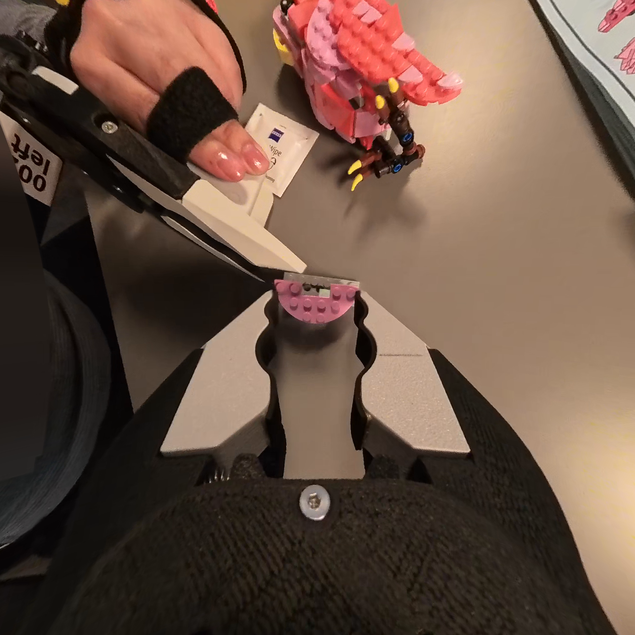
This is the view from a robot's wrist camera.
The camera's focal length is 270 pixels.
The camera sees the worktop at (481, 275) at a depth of 15 centimeters.
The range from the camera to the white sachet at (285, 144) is 19 centimeters.
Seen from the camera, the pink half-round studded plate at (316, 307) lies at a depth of 15 centimeters.
